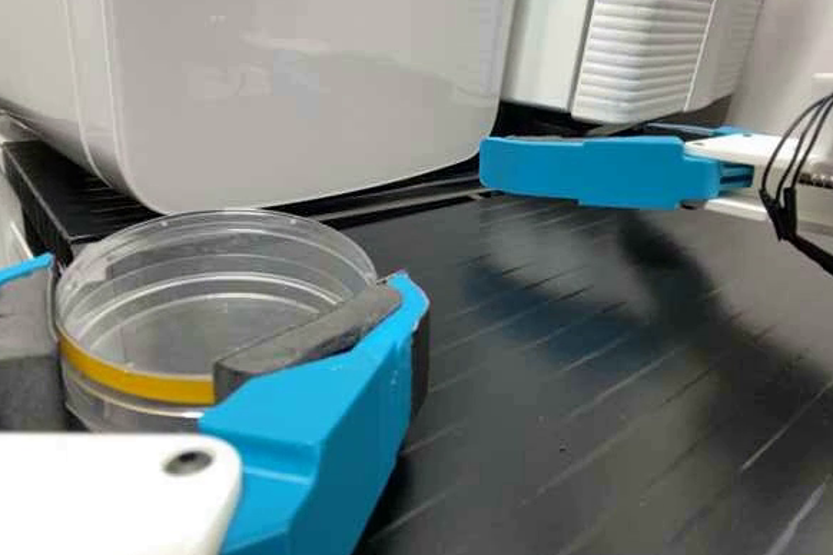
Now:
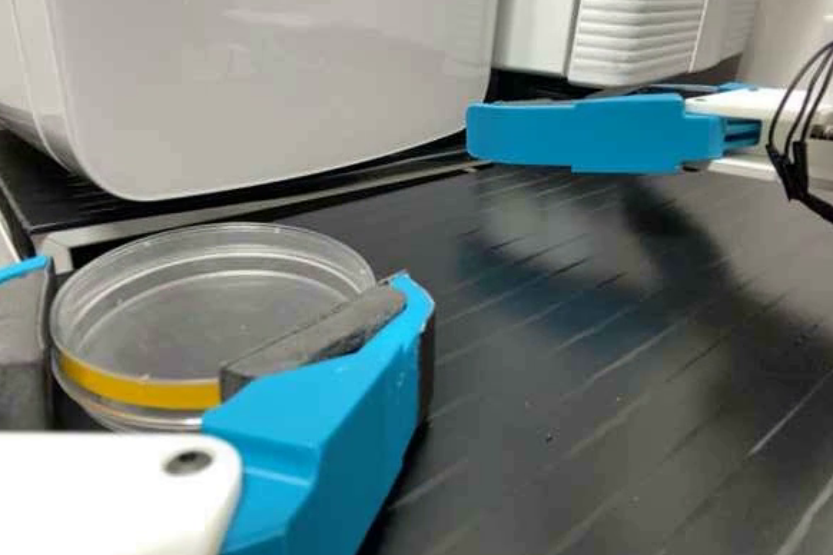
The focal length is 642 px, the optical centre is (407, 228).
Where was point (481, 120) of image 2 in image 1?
[494, 153]
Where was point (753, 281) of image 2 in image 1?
[744, 312]
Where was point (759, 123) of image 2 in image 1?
[752, 168]
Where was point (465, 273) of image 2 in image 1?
[476, 297]
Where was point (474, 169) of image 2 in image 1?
[480, 196]
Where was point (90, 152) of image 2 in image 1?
[131, 170]
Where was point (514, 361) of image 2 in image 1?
[525, 378]
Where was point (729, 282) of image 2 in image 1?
[721, 313]
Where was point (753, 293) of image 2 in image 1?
[744, 324]
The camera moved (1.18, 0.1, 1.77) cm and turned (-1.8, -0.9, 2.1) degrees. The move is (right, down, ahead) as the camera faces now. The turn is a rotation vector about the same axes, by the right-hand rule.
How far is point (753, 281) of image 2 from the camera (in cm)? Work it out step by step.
Same point in image 1: (744, 312)
Lens distortion: small
With the camera's turn undone = (744, 312) rotated by (1.8, 0.9, -2.1) degrees = (758, 280)
Shift in x = 758 − 753 = 5 px, too small to triangulate
Depth ≈ 26.9 cm
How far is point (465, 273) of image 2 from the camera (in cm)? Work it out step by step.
Same point in image 1: (476, 297)
Lens distortion: small
With the camera's turn undone = (476, 297) rotated by (1.8, 0.9, -2.1) degrees = (488, 274)
Shift in x = 488 − 465 = 23 px
Pixels from centre = 488 − 407 = 81 px
Depth = (focal length × move right − pixels from centre × move ahead) / shift = (642 × 1.18 − 81 × 1.77) / 23 = (757.56 − 143.37) / 23 = 614.19 / 23 = 26.7 cm
